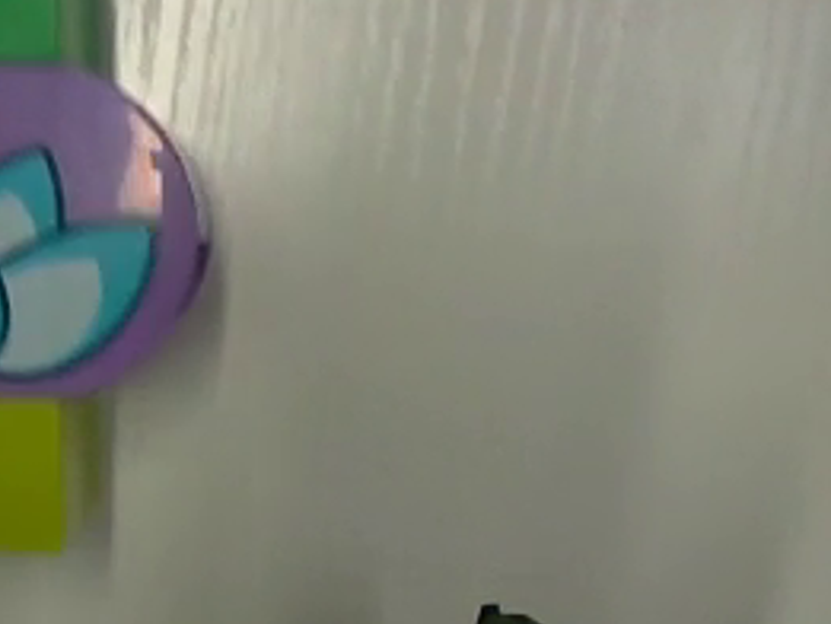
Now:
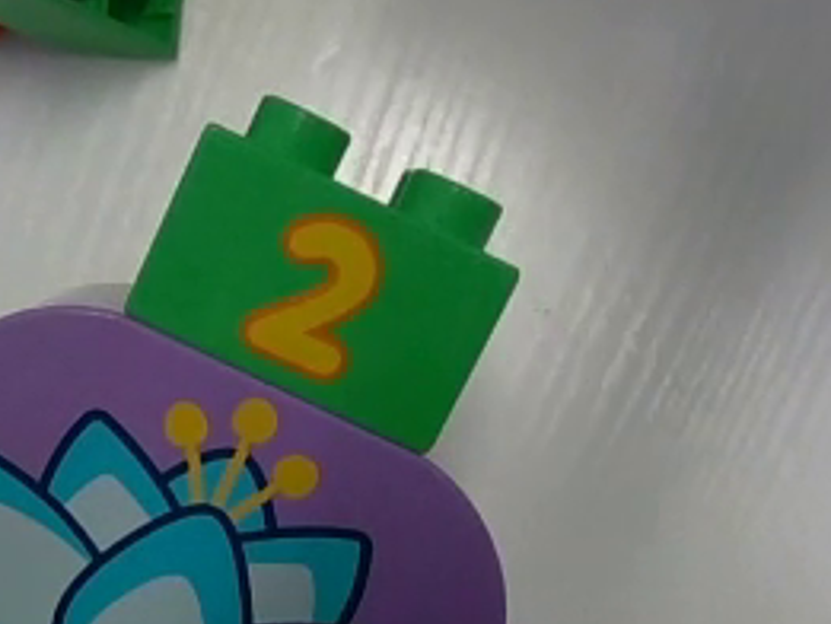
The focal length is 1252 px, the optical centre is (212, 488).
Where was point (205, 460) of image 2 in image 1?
moved
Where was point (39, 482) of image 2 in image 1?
moved
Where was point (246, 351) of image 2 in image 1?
moved
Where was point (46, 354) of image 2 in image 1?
moved
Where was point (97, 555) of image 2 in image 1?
moved
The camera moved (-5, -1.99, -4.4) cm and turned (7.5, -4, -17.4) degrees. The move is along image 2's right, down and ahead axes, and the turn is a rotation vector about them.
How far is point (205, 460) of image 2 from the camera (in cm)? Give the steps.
In image 1: it moved, so can't triangulate
Depth by eye ~ 11.6 cm
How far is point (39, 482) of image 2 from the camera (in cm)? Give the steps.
In image 1: it moved, so can't triangulate
Depth by eye ~ 11.8 cm
